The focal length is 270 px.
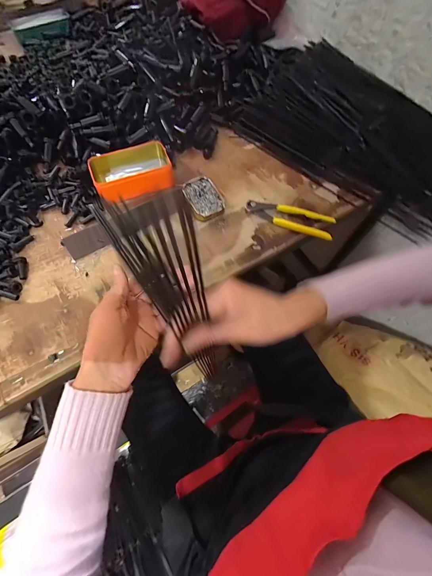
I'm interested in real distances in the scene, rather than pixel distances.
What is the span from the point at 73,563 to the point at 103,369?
0.165 m

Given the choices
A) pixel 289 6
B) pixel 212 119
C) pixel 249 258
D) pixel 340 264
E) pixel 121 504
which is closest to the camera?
pixel 249 258

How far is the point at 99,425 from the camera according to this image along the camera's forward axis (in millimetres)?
258

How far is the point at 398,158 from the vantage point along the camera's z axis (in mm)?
486

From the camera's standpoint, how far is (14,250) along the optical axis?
1.485ft

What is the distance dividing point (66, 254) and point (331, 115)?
0.572 m

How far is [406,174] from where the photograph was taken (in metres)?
0.479

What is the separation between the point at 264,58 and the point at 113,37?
1.184ft

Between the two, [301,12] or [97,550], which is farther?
[301,12]

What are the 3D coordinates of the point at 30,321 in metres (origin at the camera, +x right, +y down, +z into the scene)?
(-0.285, 0.051, 0.417)

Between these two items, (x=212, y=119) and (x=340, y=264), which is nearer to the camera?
(x=212, y=119)

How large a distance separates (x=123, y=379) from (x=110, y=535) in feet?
2.873

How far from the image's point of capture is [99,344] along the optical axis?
0.262 metres

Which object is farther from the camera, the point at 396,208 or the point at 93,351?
the point at 396,208

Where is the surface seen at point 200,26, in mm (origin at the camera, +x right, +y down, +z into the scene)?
(-36, -614, 638)

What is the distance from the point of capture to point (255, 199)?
0.530 meters

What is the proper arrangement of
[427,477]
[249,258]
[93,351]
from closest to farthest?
[427,477]
[93,351]
[249,258]

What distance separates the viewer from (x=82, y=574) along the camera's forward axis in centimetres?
24.3

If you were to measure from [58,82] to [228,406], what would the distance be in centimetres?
108.6

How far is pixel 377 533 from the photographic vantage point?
0.649 feet

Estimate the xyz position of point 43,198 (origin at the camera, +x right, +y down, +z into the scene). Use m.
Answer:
(-0.318, -0.165, 0.499)

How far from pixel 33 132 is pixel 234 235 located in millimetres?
431

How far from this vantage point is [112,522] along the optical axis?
82.8 centimetres
